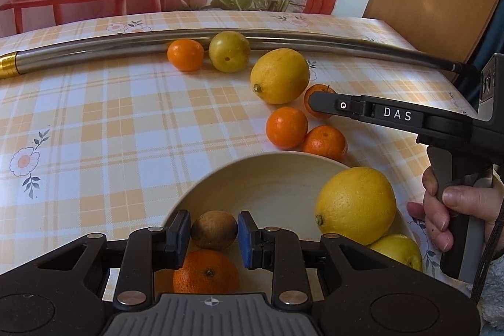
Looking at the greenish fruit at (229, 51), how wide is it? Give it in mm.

43 millimeters

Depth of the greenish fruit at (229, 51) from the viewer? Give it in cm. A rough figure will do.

27 centimeters

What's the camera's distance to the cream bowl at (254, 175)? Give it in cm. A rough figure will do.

20 centimeters

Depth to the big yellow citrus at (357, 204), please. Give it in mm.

151 millimeters

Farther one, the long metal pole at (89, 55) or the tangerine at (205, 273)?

the long metal pole

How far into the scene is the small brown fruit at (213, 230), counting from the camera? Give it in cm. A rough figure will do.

13 centimeters

